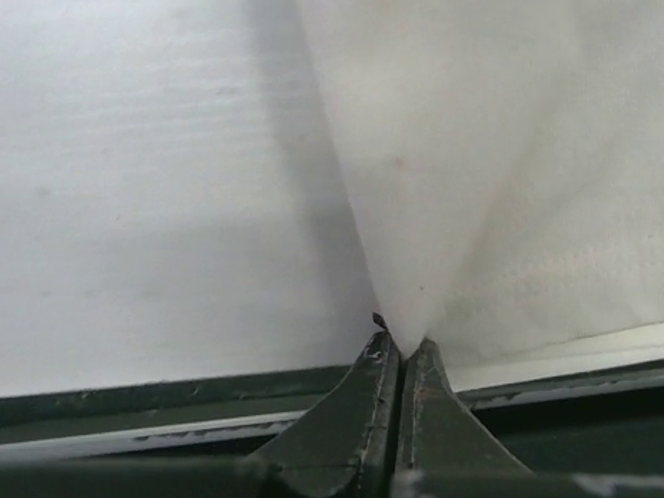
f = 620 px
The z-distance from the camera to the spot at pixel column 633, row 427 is 169 millimetres.
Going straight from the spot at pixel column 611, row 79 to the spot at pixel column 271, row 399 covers 111 millimetres.
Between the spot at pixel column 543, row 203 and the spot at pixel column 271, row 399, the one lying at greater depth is the spot at pixel column 271, row 399.
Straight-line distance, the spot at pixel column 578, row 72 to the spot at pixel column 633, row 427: 109 millimetres.
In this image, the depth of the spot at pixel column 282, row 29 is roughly 117 millimetres.
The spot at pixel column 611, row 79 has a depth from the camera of 118 millimetres.
